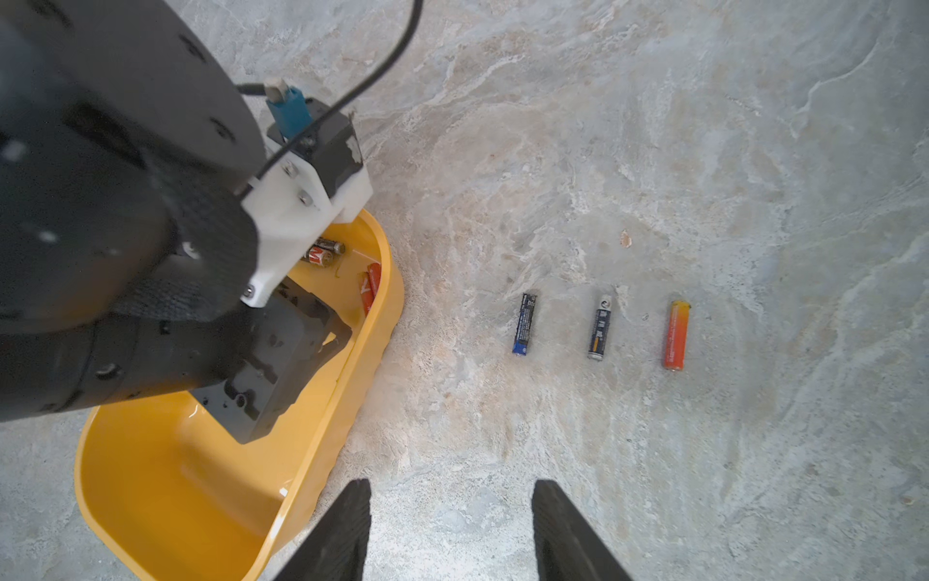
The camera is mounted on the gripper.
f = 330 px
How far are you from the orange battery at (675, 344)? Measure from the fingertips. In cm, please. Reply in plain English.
The orange battery at (675, 344) sits 19.1 cm from the gripper's fingertips.

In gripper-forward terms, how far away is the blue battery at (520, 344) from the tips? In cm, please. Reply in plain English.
Ignoring sideways offset, the blue battery at (520, 344) is ahead of the fingertips along the gripper's axis by 13.6 cm.

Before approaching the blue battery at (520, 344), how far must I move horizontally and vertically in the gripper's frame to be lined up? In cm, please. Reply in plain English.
The alignment correction needed for the blue battery at (520, 344) in gripper coordinates is 4.9 cm right and 3.9 cm down.

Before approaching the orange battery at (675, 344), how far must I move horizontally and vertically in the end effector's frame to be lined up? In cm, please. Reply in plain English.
Aligning the claw with the orange battery at (675, 344) in the gripper frame takes 14.6 cm right and 2.8 cm down.

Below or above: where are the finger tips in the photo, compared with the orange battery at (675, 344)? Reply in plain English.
In the photo, the finger tips are below the orange battery at (675, 344).

